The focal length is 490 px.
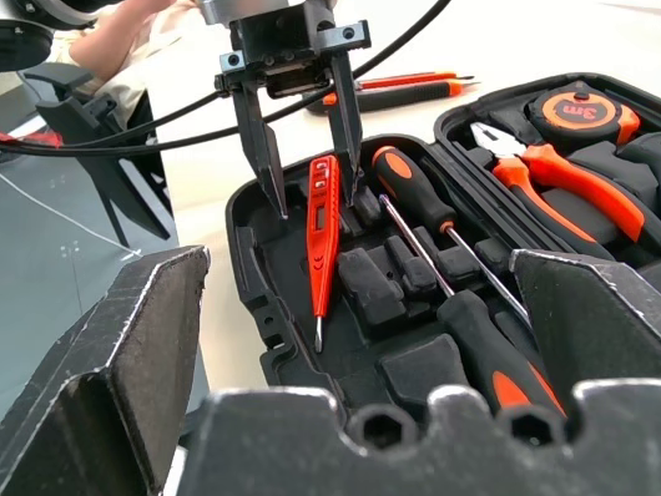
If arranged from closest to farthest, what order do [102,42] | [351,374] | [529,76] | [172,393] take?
[172,393]
[351,374]
[529,76]
[102,42]

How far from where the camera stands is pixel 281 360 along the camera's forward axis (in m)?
0.229

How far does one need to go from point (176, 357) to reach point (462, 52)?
475mm

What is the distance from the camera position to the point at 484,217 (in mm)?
274

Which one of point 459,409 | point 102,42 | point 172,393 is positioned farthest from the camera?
point 102,42

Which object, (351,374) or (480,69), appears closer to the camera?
(351,374)

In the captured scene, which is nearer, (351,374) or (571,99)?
(351,374)

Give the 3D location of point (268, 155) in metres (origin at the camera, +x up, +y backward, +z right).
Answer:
(0.050, -0.269, -0.033)

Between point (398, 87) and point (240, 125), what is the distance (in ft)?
0.683

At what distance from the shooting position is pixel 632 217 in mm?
253

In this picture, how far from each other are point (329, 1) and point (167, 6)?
85.3cm

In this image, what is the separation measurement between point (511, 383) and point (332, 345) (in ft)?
0.291

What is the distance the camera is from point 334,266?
0.275m

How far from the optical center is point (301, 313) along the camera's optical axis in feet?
0.882

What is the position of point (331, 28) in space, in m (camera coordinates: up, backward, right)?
(0.115, -0.259, 0.000)

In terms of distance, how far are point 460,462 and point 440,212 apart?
242mm

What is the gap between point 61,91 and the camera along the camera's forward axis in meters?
0.962

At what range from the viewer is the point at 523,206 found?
0.268 meters

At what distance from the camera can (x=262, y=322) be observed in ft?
0.797

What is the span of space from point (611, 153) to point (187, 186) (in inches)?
11.76

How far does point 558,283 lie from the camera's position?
0.275 feet

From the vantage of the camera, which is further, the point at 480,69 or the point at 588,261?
the point at 480,69

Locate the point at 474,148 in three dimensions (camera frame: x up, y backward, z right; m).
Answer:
(0.064, -0.320, 0.093)
